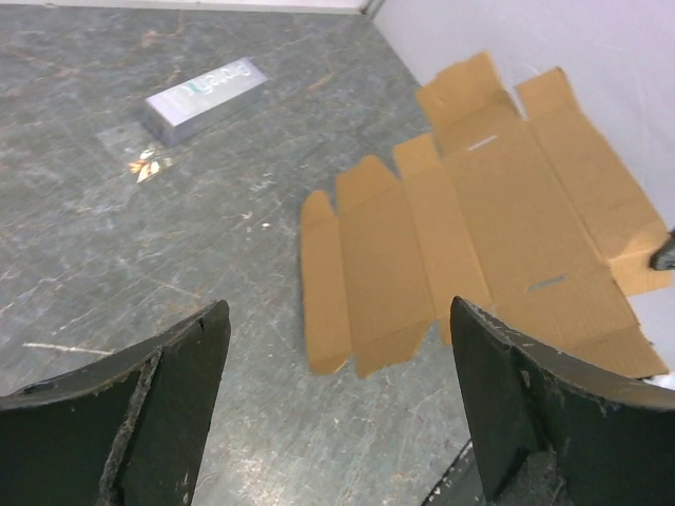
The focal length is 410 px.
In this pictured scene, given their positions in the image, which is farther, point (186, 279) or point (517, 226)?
point (186, 279)

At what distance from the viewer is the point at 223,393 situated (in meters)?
0.385

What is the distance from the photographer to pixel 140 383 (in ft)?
0.272

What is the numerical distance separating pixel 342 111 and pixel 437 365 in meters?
0.416

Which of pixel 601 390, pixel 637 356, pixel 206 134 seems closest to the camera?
pixel 601 390

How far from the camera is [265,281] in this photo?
0.459 metres

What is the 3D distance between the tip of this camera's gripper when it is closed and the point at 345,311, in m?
0.285

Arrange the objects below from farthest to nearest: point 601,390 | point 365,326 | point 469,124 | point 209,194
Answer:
point 209,194 → point 469,124 → point 365,326 → point 601,390

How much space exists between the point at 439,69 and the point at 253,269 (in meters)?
0.616

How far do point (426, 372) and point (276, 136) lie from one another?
0.369m

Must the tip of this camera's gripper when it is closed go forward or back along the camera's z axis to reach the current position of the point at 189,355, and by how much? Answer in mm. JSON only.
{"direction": "back", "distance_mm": 40}

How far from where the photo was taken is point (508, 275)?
345mm

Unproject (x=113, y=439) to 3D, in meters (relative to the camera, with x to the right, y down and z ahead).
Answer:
(-0.042, 0.033, 0.074)

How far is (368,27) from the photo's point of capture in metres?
0.832

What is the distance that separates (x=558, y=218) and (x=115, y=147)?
0.443m

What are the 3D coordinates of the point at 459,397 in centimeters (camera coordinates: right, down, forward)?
(14.7, 18.3, 52.4)

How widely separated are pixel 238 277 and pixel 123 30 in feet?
1.171

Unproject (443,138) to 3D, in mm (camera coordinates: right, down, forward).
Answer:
(109, -126, 452)

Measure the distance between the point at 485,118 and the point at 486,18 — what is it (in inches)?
17.33

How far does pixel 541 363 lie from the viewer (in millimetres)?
86

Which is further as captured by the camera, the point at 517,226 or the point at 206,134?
the point at 206,134

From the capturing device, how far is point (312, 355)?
43.6cm

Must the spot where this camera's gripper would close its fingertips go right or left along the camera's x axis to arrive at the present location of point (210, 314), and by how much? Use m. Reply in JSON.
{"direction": "left", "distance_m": 0.039}

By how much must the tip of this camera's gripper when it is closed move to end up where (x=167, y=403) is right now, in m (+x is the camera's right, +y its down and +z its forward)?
(-0.039, 0.015, -0.054)

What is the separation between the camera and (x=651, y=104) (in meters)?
0.631

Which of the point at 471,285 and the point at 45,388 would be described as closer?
the point at 45,388

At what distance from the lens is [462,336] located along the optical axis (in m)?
0.132
